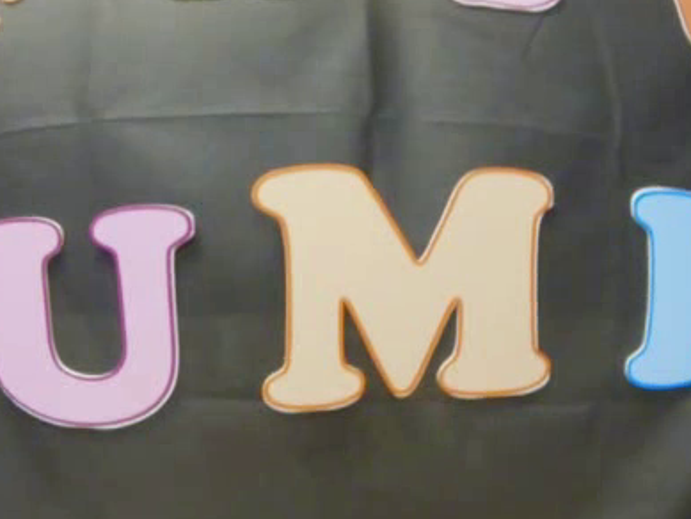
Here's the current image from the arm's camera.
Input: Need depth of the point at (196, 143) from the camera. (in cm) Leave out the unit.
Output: 66.9
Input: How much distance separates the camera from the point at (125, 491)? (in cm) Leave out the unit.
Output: 62.8
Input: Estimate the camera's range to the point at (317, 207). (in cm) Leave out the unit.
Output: 66.8
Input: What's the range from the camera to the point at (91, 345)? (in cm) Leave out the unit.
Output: 64.1
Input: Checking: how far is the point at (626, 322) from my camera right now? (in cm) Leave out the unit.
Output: 71.2
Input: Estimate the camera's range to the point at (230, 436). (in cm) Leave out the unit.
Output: 64.7
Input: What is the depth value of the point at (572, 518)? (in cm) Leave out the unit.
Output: 68.7
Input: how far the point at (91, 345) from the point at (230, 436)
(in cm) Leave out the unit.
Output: 21.0
